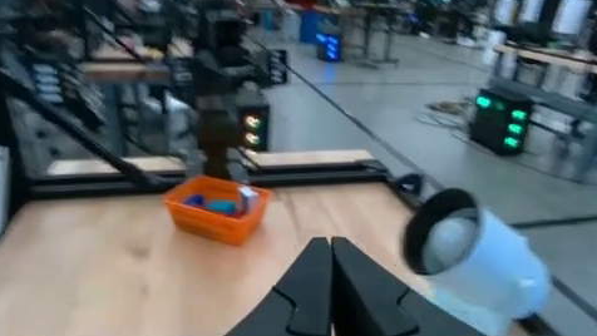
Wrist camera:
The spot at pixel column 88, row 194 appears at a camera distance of 76 centimetres.
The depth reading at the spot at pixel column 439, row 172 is 310 centimetres.
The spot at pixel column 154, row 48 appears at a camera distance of 197 centimetres.
